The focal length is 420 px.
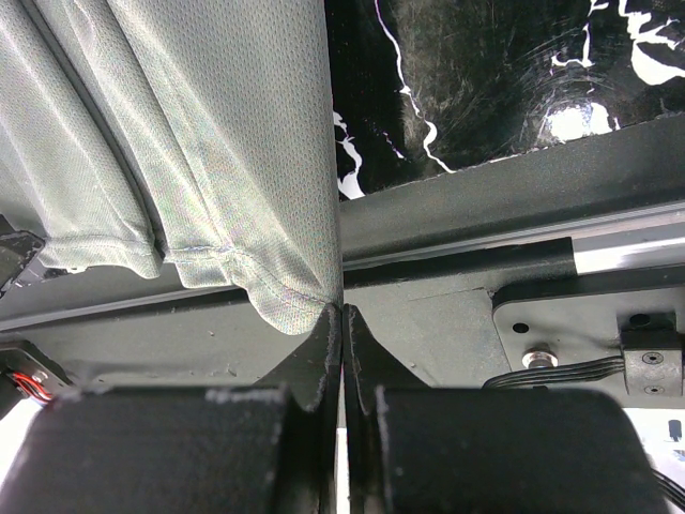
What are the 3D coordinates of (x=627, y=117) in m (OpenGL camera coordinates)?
(0.079, 0.041, -0.117)

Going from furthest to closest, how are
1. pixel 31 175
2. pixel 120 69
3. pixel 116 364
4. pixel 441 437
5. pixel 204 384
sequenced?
1. pixel 116 364
2. pixel 204 384
3. pixel 31 175
4. pixel 120 69
5. pixel 441 437

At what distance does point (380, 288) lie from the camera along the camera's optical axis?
19.0 centimetres

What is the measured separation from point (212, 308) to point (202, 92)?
136 millimetres

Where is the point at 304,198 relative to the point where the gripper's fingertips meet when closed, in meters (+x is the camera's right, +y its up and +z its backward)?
(-0.014, 0.043, -0.007)

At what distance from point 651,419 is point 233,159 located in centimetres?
21.3

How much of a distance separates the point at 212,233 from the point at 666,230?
0.575 feet

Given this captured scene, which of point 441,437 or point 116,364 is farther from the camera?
point 116,364

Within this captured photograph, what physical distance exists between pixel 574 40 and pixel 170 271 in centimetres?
21.8

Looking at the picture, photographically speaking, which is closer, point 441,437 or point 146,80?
point 441,437

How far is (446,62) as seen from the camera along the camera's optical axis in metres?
0.123

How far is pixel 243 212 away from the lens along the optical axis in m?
0.175

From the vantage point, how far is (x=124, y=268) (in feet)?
0.831

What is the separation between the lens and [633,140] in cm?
12.7

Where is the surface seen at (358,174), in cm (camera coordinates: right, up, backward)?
(0.4, 3.3, -15.7)

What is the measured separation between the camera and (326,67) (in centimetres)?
12.9

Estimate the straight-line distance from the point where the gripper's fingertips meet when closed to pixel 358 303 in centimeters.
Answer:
5.2

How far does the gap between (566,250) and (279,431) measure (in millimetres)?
147

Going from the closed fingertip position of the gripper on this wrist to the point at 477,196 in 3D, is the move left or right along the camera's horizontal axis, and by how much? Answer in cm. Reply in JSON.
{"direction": "right", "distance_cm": 5.0}

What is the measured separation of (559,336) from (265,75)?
146 mm

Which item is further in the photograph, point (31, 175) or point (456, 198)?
point (31, 175)

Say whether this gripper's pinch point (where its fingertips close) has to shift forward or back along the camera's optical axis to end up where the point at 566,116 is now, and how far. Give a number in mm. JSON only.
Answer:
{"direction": "back", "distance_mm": 28}

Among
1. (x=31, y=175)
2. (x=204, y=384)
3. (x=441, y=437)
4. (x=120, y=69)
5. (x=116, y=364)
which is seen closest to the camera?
(x=441, y=437)

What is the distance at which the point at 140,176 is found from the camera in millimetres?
190

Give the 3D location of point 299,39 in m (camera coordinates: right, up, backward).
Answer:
(-0.014, 0.067, -0.125)

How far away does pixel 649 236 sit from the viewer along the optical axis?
0.140 metres

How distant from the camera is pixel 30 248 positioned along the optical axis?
225 millimetres
